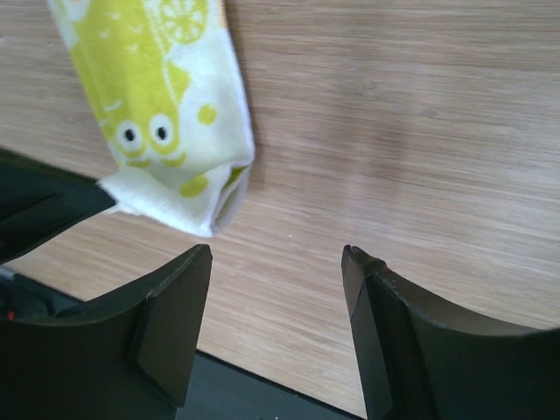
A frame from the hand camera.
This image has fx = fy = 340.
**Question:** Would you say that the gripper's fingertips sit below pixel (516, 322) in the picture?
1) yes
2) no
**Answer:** 2) no

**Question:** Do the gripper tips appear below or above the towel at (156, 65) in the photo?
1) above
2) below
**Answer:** 2) below

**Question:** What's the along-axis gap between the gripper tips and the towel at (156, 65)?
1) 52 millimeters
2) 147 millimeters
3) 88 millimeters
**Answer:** 2) 147 millimeters

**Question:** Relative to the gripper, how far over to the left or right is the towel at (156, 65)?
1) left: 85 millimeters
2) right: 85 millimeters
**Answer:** 1) left: 85 millimeters

